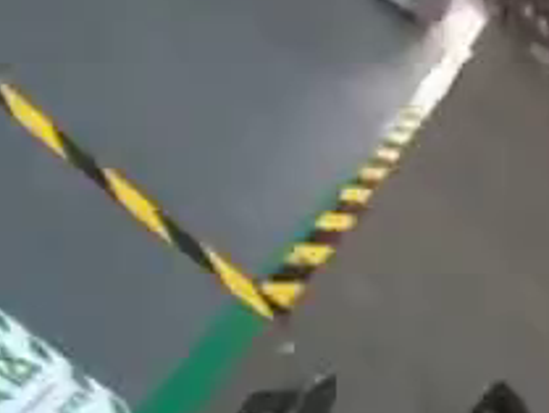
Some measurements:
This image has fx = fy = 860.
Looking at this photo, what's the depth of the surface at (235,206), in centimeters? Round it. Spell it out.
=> One hundred forty-four centimetres
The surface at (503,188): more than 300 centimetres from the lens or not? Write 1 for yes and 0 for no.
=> 0
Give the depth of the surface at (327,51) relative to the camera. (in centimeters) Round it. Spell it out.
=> Two hundred forty-two centimetres
